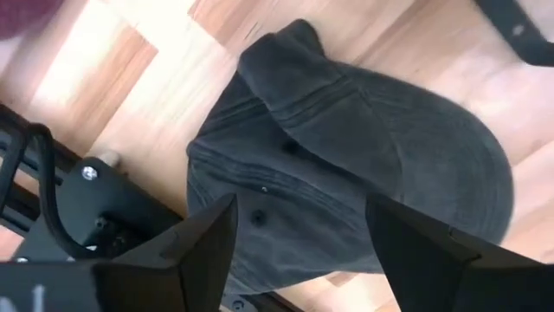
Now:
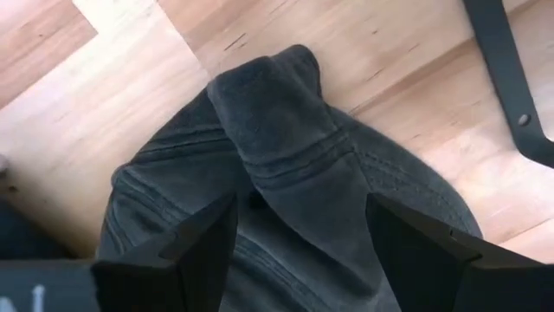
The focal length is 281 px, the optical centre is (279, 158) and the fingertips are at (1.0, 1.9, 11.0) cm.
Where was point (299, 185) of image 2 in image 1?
[313, 119]
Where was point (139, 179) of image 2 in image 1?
[205, 146]
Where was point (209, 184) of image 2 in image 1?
[253, 139]
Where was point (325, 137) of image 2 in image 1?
[330, 83]
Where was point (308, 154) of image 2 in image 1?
[315, 97]
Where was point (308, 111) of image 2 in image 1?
[313, 67]
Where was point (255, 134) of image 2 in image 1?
[274, 89]
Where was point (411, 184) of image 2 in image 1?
[419, 111]
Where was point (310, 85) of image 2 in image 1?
[311, 47]
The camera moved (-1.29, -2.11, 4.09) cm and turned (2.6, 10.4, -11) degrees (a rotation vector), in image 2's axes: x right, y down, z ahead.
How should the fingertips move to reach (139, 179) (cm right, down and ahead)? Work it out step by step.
Match in image 1: (205, 146)
Lens distortion: small
With the camera's turn undone = (205, 146) rotated by (-2.6, -10.4, 11) degrees = (150, 138)
Disparity in y = 138 - 179 = -41 px
Pixels from centre = 138 - 158 = -20 px
Depth = (focal length * move down - pixels from centre * move ahead) / disparity = (281 * (-2.11) - (-20) * 4.09) / (-41) = (-592.91 - (-81.8)) / (-41) = -511.11 / (-41) = 12.5 cm
Right of the camera = (x - centre x) * depth / focal length = (139 - 279) * 12.5 / 281 = -6.2 cm
Down from the camera = (y - centre y) * depth / focal length = (179 - 158) * 12.5 / 281 = 0.9 cm
From the fingertips = (right, down, depth) - fingertips = (-6.2, 0.9, 12.5) - (1.0, 1.9, 11.0) = (-7.2, -1.0, 1.5) cm
Between the fingers? no
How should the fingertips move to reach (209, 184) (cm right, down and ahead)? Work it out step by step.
Match in image 1: (253, 139)
Lens distortion: small
With the camera's turn undone = (253, 139) rotated by (-2.6, -10.4, 11) degrees = (204, 142)
Disparity in y = 142 - 184 = -42 px
Pixels from centre = 142 - 158 = -16 px
Depth = (focal length * move down - pixels from centre * move ahead) / disparity = (281 * (-2.11) - (-16) * 4.09) / (-42) = (-592.91 - (-65.44)) / (-42) = -527.47 / (-42) = 12.6 cm
Right of the camera = (x - centre x) * depth / focal length = (209 - 279) * 12.6 / 281 = -3.1 cm
Down from the camera = (y - centre y) * depth / focal length = (184 - 158) * 12.6 / 281 = 1.2 cm
From the fingertips = (right, down, depth) - fingertips = (-3.1, 1.2, 12.6) - (1.0, 1.9, 11.0) = (-4.1, -0.7, 1.6) cm
Between the fingers? no
